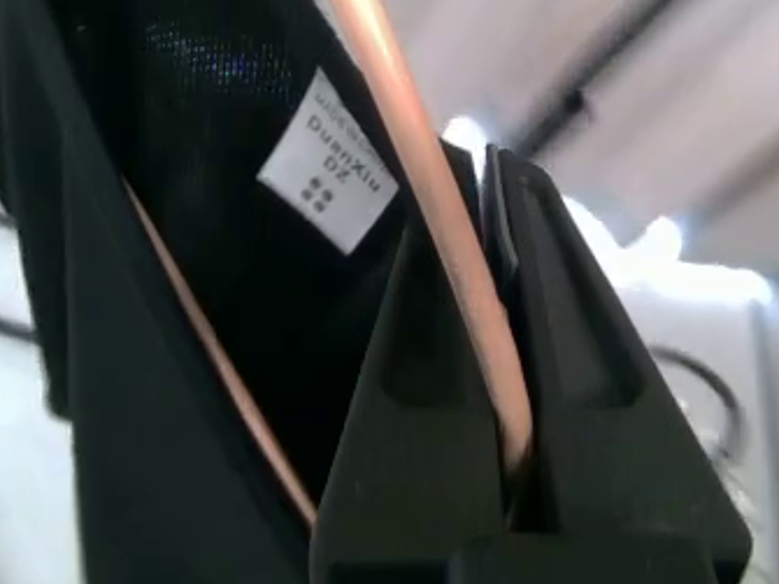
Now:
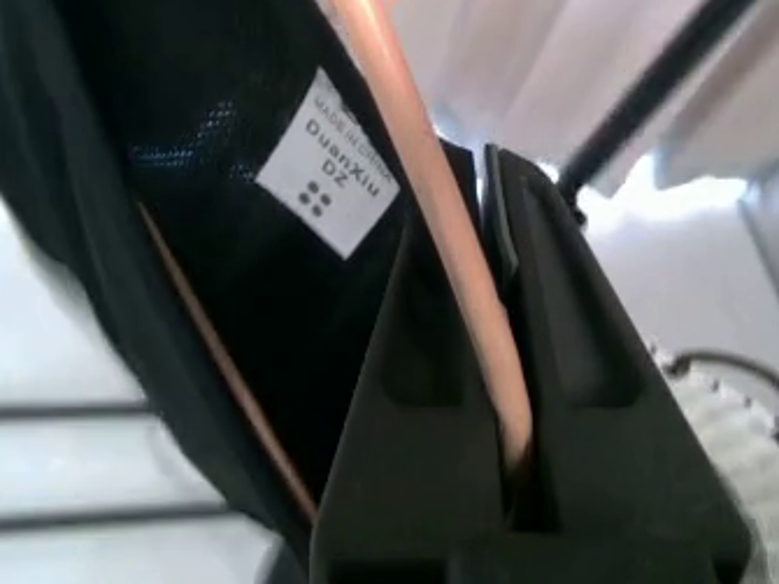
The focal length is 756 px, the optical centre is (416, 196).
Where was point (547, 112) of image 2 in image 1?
[592, 140]
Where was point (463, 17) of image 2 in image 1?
[542, 12]
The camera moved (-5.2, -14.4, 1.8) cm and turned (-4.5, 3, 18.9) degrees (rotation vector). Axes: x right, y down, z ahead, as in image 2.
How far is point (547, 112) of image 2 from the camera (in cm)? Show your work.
Same point in image 1: (592, 140)
Lens distortion: small
Without the rotation = (592, 140) rotated by (4.5, -3, -18.9) degrees = (516, 34)
Parallax in y = 34 - 112 = -78 px
Pixels from centre = 34 - 196 = -162 px
Depth = (focal length × move down - pixels from centre × move ahead) / parallax = (756 × (-14.4) - (-162) × 1.8) / (-78) = (-10886.4 - (-291.6)) / (-78) = -10594.8 / (-78) = 135.8 cm
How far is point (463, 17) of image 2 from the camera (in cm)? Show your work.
Same point in image 1: (542, 12)
Lens distortion: small
Without the rotation = (542, 12) rotated by (4.5, -3, -18.9) degrees = (428, -75)
Parallax in y = -75 - 17 = -92 px
Pixels from centre = -75 - 196 = -271 px
Depth = (focal length × move down - pixels from centre × move ahead) / parallax = (756 × (-14.4) - (-271) × 1.8) / (-92) = (-10886.4 - (-487.8)) / (-92) = -10398.6 / (-92) = 113.0 cm
